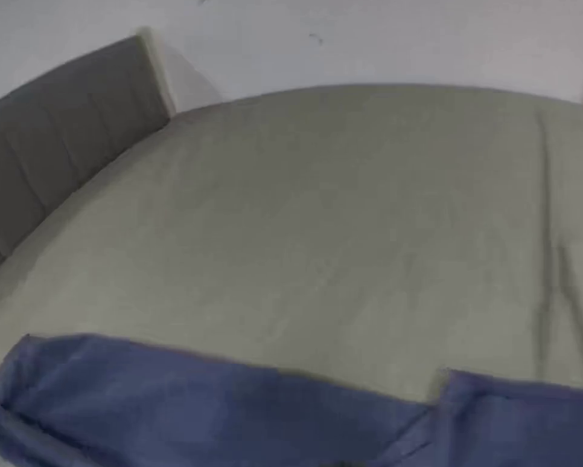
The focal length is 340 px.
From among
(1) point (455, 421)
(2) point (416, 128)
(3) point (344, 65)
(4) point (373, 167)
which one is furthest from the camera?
(3) point (344, 65)

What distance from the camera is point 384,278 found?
300 mm

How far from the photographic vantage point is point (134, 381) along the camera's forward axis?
0.879 feet

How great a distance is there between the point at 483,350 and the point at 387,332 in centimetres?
7.7

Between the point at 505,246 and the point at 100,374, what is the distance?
419 mm

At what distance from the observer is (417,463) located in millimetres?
160

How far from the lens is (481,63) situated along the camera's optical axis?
849 millimetres

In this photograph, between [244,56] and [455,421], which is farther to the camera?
[244,56]

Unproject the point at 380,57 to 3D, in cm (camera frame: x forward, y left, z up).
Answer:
(95.7, -24.4, 54.8)

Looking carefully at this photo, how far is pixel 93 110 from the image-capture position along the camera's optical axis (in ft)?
2.999

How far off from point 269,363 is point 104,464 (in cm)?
16.1

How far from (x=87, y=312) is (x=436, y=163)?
1.647 feet

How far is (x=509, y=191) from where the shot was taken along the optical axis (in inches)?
14.88

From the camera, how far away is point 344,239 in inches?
14.15

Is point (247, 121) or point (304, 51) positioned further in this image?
point (304, 51)

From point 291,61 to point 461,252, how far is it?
96.1 cm

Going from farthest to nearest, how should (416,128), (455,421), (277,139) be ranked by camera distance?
(277,139) > (416,128) > (455,421)

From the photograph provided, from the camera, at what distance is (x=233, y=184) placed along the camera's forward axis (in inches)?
21.12

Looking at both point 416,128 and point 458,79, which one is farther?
point 458,79

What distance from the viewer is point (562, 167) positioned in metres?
0.413

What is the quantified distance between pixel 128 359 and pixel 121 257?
0.665ft

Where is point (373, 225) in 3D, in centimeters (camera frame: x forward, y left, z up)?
(37.0, -8.9, 1.1)

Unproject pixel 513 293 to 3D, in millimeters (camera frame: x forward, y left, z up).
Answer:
(252, -191, -43)
